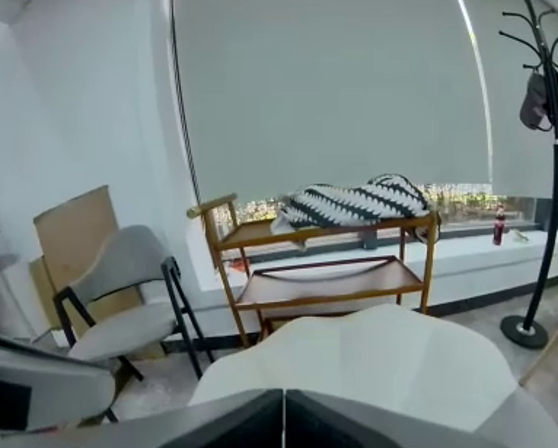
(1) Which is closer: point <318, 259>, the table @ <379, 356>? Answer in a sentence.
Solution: In the depth comparison of point <318, 259> and the table @ <379, 356>, the closer one is the table @ <379, 356>.
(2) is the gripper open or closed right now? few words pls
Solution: looks closed
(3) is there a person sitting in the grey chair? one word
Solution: no
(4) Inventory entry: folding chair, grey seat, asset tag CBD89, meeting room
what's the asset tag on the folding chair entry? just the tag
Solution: CBD89
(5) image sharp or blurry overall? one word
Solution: blurry
